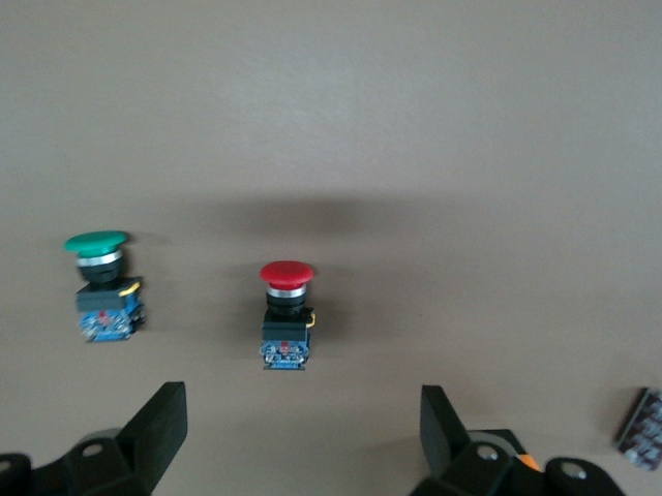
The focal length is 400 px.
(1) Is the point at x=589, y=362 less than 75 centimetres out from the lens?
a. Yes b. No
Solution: a
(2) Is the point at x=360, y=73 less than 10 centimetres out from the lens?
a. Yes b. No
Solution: b
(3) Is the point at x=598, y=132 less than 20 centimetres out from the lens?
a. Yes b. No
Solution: b
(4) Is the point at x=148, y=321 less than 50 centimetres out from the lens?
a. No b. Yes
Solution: b
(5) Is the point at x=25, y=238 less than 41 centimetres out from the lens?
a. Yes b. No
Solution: a
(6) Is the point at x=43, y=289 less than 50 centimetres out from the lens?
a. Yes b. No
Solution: a
